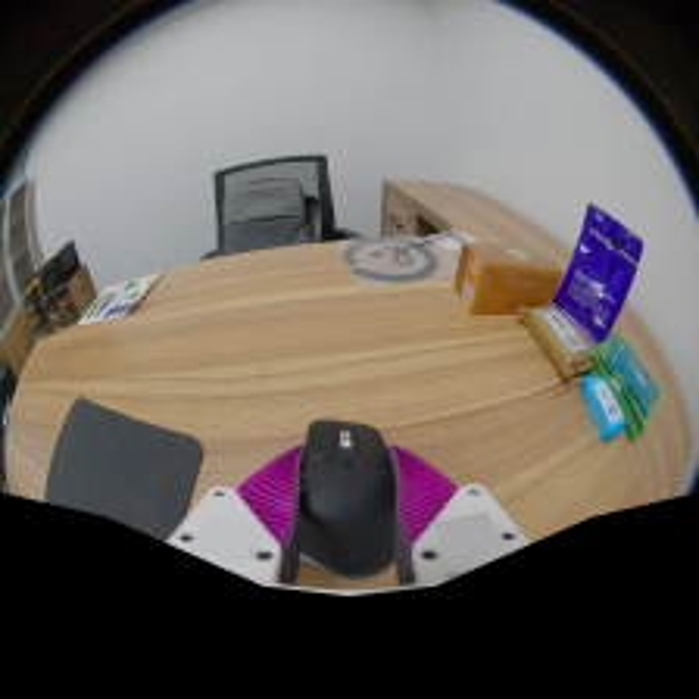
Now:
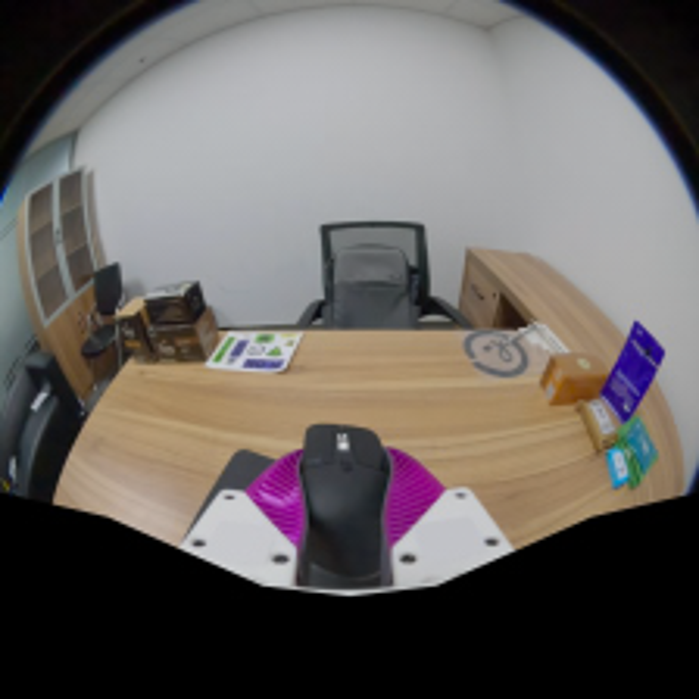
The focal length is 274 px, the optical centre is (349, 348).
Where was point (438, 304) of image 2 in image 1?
[344, 234]
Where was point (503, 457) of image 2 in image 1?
[384, 386]
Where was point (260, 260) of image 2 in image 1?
[174, 226]
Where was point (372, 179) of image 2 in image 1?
[282, 126]
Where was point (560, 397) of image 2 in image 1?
[485, 299]
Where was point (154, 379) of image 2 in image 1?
[47, 349]
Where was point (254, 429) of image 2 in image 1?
[91, 375]
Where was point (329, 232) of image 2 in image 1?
[223, 178]
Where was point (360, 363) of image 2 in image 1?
[208, 287]
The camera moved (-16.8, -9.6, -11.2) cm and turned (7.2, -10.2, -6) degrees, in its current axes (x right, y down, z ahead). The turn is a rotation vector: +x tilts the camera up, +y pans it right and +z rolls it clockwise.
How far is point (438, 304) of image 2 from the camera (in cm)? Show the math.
Same point in image 1: (344, 234)
Lens distortion: too large to triangulate
Depth by eye ≈ 104.5 cm
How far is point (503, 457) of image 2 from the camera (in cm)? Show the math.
Same point in image 1: (384, 386)
Lens distortion: too large to triangulate
Depth by eye ≈ 34.9 cm
